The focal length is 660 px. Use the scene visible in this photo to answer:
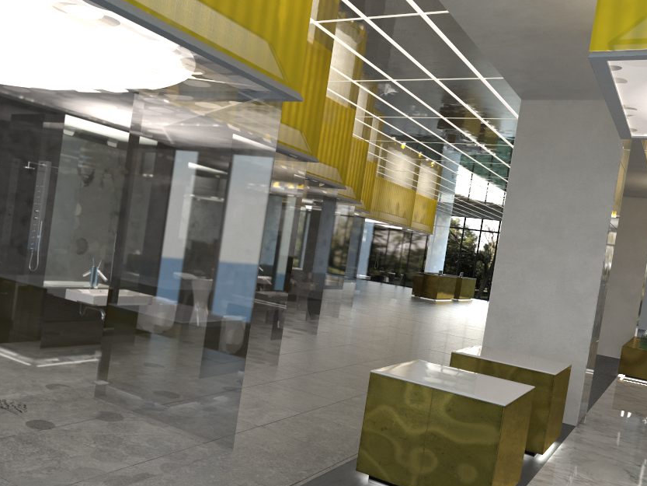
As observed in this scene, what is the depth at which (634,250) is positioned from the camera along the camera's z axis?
24.6 meters

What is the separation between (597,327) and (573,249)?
155 cm

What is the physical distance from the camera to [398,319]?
84.9ft

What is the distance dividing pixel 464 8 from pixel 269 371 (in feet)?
21.7

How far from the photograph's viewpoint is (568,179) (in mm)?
12263

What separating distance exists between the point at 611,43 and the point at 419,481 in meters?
4.21

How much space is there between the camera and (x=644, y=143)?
15.9 m

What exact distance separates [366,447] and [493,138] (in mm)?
14177

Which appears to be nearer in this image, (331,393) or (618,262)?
(331,393)

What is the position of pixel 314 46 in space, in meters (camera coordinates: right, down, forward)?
(-0.18, -3.46, 11.95)

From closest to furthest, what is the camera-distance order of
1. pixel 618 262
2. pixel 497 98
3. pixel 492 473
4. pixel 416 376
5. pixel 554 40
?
pixel 492 473 < pixel 416 376 < pixel 554 40 < pixel 497 98 < pixel 618 262

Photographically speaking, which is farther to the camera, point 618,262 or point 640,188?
point 618,262

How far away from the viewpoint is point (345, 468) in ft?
24.1

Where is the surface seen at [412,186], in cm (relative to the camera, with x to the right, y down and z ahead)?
(429, -284, 3506)

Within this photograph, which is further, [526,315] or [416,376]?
[526,315]

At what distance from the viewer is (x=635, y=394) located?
55.0 ft

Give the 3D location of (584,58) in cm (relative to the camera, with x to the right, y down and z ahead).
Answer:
(345, -250, 1000)

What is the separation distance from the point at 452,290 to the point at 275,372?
113 ft

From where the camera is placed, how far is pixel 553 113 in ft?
40.8

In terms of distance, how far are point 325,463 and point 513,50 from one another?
6.16 metres

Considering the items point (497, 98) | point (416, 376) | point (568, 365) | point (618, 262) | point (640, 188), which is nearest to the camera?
point (416, 376)

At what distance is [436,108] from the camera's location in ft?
54.2

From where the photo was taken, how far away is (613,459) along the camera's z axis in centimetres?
1014
